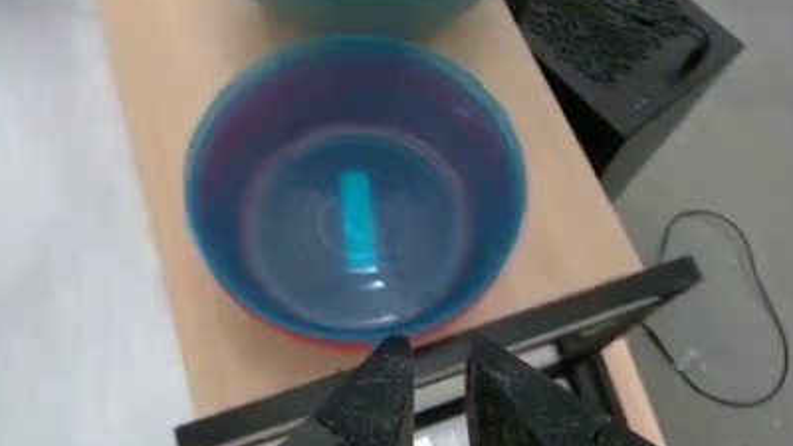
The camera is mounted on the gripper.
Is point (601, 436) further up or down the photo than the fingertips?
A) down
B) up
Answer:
A
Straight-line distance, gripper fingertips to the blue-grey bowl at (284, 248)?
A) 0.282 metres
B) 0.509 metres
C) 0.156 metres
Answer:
C
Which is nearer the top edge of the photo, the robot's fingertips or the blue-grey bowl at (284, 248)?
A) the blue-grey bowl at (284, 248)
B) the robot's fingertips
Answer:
A
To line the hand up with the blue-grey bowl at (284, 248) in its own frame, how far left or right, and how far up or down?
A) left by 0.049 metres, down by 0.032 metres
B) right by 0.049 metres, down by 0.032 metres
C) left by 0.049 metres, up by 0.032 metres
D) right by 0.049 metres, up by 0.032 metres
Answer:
A
